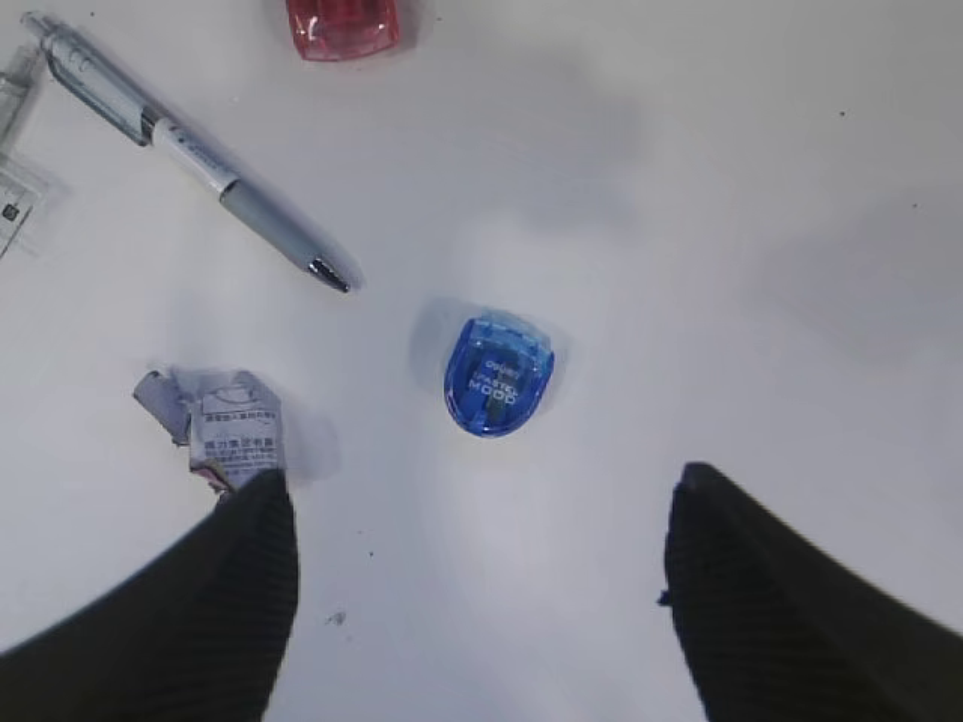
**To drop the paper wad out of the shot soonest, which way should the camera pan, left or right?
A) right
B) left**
A

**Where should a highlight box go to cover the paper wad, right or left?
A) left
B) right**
A

